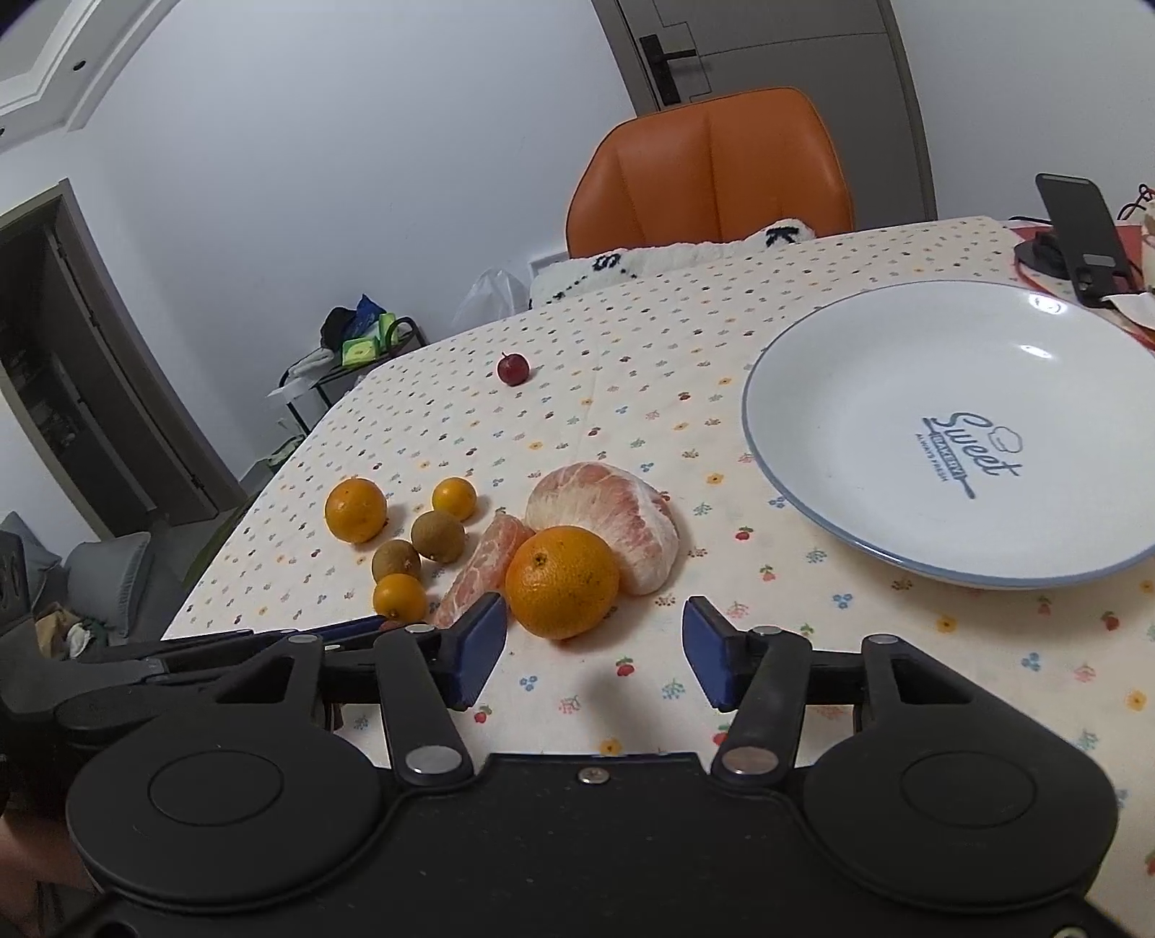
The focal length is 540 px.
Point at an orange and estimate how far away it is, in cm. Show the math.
Position in the image: (563, 574)
Edge pixels: (540, 532), (583, 631)
Apparent size = √((583 − 540)² + (631 − 532)²) = 108 px
Physical size ≈ 3.9 cm
Depth = focal length × physical size ÷ apparent size = 540 × 3.9 ÷ 108 = 19.5 cm
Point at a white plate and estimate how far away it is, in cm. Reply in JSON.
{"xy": [968, 431], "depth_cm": 19.6}
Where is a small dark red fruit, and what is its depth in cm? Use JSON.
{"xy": [511, 369], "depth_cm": 39.4}
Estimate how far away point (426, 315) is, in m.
1.857
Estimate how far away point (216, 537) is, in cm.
222.4
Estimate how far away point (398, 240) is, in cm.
168.0
